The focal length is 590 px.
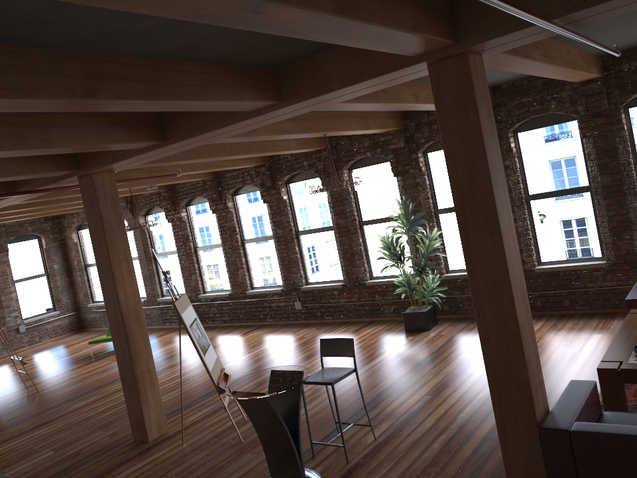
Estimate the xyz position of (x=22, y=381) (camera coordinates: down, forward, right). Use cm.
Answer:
(268, 1116, -559)

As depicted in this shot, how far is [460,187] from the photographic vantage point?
13.1 ft

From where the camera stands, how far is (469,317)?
9.27 metres

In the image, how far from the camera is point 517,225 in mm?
8627

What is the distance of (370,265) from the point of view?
10441mm

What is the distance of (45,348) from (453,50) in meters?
13.6

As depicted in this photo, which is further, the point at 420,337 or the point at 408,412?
the point at 420,337

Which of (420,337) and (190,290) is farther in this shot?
(190,290)

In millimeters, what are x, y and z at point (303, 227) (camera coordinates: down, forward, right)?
(-217, 11197, -279)

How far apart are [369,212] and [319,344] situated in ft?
8.07

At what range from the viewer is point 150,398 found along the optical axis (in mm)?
6758

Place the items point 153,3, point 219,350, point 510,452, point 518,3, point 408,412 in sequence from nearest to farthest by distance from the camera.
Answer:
point 153,3 → point 518,3 → point 510,452 → point 408,412 → point 219,350

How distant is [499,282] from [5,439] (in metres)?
7.00

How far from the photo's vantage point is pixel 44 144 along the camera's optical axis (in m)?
4.51

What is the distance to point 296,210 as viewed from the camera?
11229 millimetres

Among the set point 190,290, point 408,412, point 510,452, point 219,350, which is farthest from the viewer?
point 190,290

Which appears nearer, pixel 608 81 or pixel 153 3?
pixel 153 3

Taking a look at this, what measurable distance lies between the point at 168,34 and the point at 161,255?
11052 millimetres

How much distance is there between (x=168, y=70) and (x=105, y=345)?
35.1 ft

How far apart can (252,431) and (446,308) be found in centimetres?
430

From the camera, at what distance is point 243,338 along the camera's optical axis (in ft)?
36.2

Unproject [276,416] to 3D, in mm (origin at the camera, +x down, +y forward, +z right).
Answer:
(1422, 4769, -341)

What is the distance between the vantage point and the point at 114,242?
6589 mm
